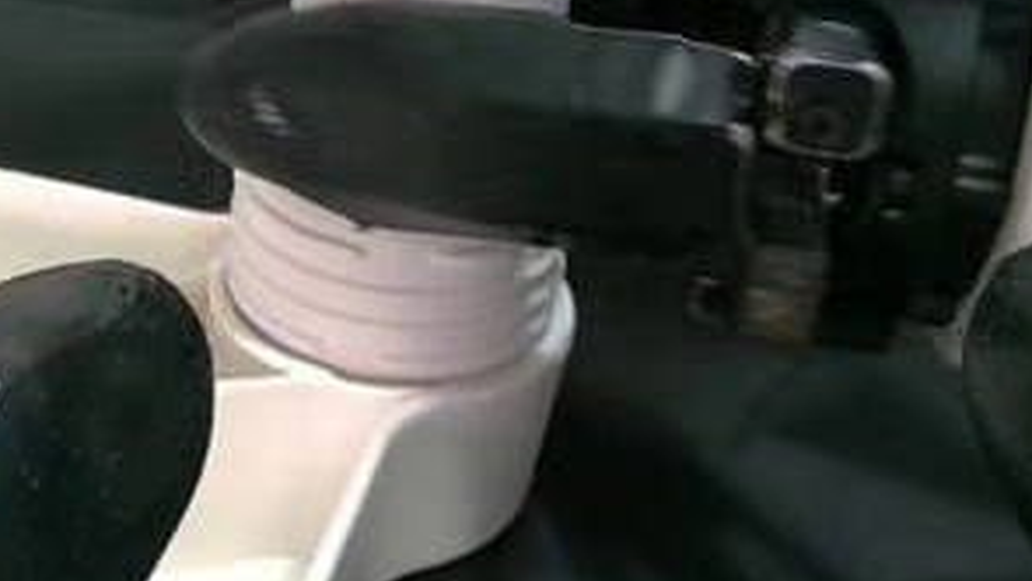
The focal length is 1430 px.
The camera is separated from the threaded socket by 8 inches.
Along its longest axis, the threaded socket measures 2 inches.
